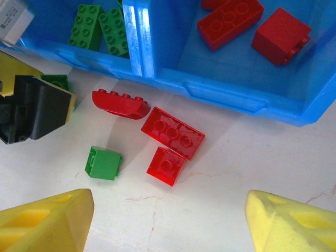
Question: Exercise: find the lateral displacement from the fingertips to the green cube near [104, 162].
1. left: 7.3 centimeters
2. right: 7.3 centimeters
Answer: 1.

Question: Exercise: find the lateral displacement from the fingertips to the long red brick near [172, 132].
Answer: right: 0.3 centimeters

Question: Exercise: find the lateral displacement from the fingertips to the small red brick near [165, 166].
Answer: left: 0.3 centimeters

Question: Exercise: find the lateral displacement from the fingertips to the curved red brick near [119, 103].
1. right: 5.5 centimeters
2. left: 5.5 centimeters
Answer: 2.

